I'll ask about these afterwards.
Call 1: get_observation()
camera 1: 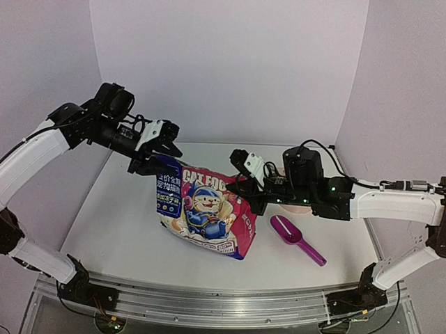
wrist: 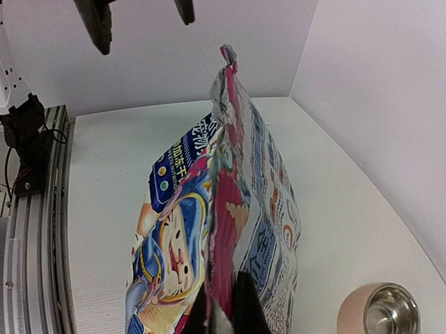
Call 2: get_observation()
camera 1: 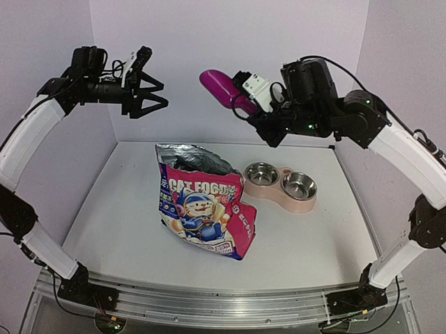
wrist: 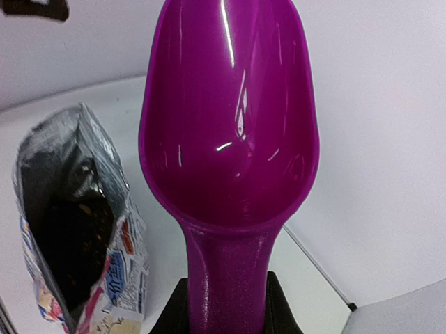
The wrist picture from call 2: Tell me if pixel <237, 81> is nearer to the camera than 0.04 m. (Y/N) N
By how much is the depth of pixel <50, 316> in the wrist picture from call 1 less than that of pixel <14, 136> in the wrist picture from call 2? 0.227 m
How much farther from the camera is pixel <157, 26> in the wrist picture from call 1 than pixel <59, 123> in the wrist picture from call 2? 0.272 m
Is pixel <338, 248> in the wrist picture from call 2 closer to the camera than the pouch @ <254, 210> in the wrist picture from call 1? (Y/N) N
